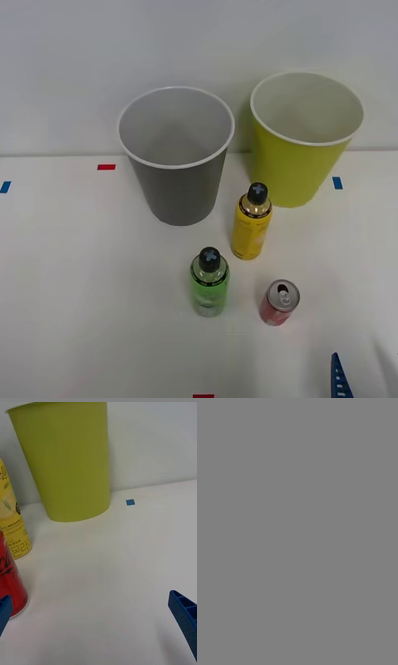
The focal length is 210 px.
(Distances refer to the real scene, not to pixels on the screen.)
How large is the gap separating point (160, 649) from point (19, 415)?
0.404m

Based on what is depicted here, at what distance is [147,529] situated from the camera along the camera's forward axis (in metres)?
0.385

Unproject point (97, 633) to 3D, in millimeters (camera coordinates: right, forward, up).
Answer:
(-1, 210, -101)

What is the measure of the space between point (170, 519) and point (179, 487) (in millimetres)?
192

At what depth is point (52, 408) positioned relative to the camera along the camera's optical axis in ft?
1.130

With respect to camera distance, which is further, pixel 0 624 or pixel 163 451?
pixel 163 451

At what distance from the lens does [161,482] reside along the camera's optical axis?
0.608 m

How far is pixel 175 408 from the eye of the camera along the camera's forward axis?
20.44 inches

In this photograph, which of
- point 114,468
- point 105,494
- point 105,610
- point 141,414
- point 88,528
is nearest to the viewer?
point 105,610

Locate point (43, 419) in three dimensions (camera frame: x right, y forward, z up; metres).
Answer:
(-0.092, 0.354, 0.192)

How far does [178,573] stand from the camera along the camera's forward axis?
0.895 ft

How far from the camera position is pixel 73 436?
0.376m

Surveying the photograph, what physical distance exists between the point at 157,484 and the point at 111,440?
17.8cm

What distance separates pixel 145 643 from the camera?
7.69 inches

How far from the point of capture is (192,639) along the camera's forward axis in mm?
112

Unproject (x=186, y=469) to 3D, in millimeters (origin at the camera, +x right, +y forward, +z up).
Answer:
(242, 591, 177)

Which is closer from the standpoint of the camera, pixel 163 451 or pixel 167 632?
pixel 167 632

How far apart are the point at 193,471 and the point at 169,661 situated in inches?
21.34

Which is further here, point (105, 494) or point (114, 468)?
point (114, 468)

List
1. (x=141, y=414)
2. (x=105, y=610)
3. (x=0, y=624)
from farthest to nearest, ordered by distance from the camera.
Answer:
1. (x=141, y=414)
2. (x=105, y=610)
3. (x=0, y=624)

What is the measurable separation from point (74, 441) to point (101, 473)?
0.093m

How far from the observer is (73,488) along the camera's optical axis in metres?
0.425

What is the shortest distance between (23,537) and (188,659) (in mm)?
288
